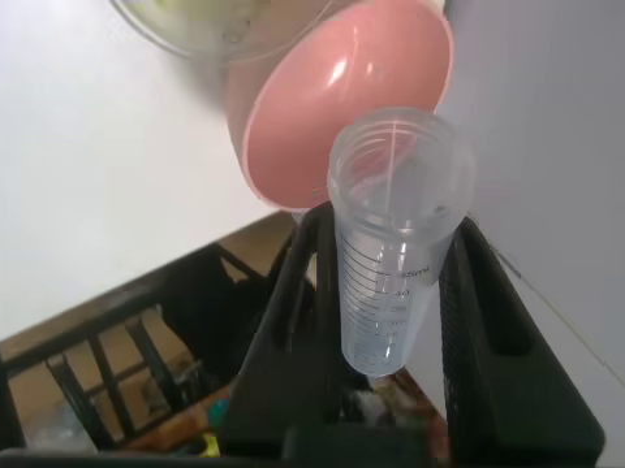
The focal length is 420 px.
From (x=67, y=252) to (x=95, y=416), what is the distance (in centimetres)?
70.9

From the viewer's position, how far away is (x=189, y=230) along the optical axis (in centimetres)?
36.8

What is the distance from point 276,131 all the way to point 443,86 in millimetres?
118

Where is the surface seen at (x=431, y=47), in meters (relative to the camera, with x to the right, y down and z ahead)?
(0.075, -0.117, 0.260)

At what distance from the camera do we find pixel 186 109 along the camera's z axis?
27.7cm

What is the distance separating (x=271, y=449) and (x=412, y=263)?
5.8 centimetres

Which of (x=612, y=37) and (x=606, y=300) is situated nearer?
(x=612, y=37)

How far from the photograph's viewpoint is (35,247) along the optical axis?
295 millimetres

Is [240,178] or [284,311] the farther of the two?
[240,178]

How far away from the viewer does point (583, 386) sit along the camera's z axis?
14.69 inches

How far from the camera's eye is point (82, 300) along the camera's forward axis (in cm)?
36.1

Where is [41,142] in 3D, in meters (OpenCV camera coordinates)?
(-0.147, -0.050, 0.244)

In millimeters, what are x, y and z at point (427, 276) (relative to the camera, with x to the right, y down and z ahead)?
(32, 12, 113)

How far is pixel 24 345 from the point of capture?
83.8cm

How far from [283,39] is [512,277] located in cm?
32.4

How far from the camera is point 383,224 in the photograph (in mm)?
100

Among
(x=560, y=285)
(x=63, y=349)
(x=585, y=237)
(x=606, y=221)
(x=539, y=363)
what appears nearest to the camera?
(x=539, y=363)

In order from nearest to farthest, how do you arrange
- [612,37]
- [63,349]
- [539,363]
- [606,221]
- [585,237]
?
[539,363]
[612,37]
[606,221]
[585,237]
[63,349]

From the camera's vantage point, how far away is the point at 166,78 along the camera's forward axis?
254mm

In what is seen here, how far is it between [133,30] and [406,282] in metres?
0.20

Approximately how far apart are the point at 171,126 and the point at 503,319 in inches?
9.87

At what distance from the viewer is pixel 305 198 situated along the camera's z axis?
0.968 ft

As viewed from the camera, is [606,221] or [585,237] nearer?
[606,221]
